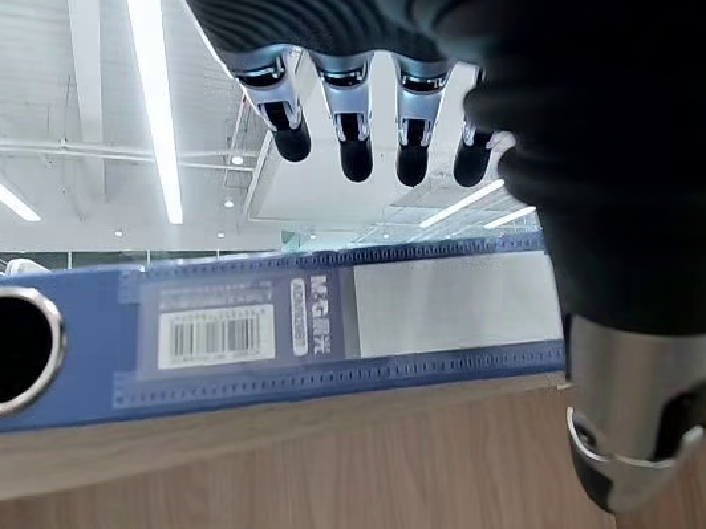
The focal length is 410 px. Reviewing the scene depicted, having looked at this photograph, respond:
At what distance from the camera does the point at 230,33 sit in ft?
0.268

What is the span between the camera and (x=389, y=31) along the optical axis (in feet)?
0.261

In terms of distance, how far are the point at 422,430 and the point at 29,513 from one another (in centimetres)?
29.3

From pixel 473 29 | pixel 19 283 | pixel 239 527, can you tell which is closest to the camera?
pixel 473 29

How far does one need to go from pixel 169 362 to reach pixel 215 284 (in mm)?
22

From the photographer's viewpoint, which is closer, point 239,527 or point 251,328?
point 251,328

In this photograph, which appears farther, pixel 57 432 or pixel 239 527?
pixel 239 527

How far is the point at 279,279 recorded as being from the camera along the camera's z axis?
108mm

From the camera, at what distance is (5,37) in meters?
1.905

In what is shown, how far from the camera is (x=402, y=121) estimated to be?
171 millimetres

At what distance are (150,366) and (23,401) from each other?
0.094ft

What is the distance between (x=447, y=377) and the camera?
104mm

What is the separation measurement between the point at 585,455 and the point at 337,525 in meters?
0.324

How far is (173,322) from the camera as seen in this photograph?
10.6 centimetres

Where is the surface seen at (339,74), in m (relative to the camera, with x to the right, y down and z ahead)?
(-0.004, -0.057, 0.125)

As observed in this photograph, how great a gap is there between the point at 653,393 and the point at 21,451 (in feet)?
0.450

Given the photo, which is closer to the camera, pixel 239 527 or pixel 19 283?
pixel 19 283

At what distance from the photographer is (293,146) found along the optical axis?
17.9 cm

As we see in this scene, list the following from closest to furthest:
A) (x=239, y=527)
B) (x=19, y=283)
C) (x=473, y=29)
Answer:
(x=473, y=29) < (x=19, y=283) < (x=239, y=527)

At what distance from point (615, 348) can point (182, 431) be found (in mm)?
101

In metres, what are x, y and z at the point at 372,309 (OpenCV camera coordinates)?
(0.005, 0.012, 0.107)

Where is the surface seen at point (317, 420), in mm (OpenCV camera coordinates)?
(-9, 42, 113)

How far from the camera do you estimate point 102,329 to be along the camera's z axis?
0.103 meters
